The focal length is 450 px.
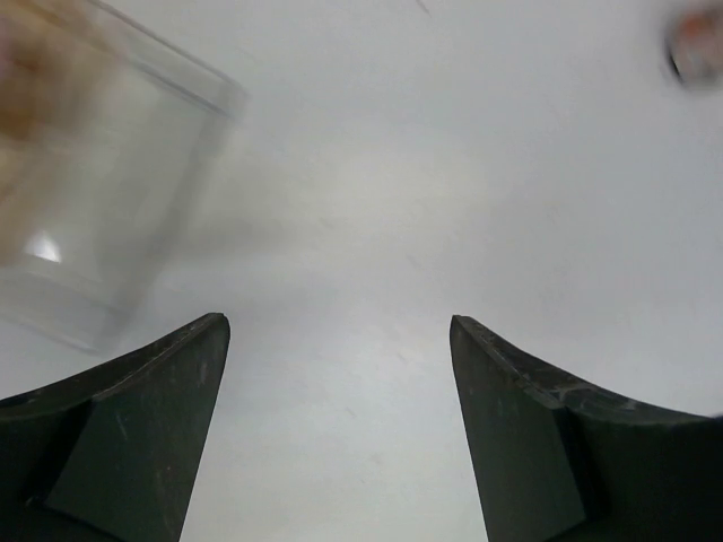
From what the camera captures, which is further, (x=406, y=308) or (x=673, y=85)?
(x=673, y=85)

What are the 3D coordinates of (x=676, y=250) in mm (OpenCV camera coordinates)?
(268, -21, 363)

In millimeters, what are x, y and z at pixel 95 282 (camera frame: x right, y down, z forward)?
(-162, 5, 277)

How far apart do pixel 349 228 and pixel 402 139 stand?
7.2 cm

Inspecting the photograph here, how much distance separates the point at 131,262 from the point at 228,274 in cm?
6.0

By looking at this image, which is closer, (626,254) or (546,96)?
(546,96)

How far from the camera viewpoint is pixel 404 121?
306mm

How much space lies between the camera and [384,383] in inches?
12.76

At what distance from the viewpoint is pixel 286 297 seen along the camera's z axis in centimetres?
30.3

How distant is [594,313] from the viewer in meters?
0.354

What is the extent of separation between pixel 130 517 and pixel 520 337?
308mm

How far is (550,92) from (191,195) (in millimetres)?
267

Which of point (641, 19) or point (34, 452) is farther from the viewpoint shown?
point (641, 19)

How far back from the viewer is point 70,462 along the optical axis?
7.0 cm

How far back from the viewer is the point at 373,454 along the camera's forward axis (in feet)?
1.079

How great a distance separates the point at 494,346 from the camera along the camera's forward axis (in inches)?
4.42

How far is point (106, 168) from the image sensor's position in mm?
270

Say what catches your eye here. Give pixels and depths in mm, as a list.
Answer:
- blurred jar (691, 51): 325 mm
- bin (102, 192): 271 mm
